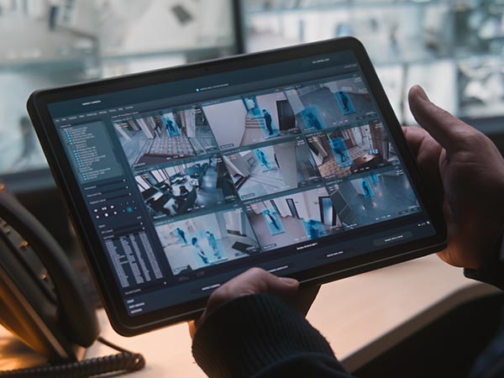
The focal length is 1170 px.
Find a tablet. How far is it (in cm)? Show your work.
Location: (233, 175)
Endpoints: (58, 186), (417, 169)
Apparent span = √((417 − 58)² + (186 − 169)²) = 359 px
Real span ≈ 29.5 cm
Depth = focal length × real span / apparent span = 1170 × 29.5 / 359 = 96.1 cm
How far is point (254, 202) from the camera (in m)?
0.954
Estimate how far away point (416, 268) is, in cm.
128.1
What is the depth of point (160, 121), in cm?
95.7
